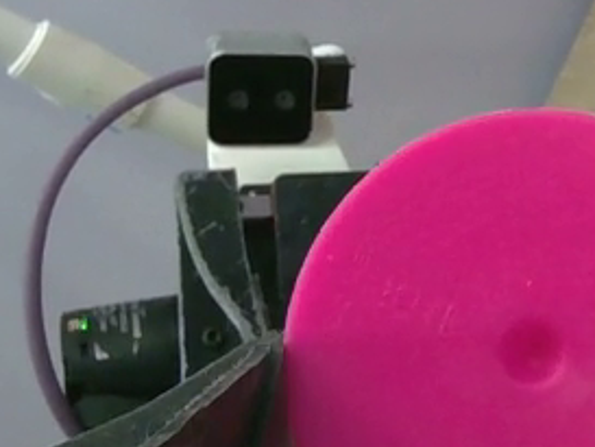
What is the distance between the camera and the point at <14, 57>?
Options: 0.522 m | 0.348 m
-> 0.522 m
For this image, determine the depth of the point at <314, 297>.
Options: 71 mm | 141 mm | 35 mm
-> 141 mm
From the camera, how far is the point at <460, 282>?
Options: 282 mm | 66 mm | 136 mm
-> 136 mm
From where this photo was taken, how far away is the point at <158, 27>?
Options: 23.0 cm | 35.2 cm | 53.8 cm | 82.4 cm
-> 82.4 cm
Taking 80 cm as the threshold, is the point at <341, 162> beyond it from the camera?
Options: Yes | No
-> No
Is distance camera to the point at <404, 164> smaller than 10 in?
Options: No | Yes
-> Yes
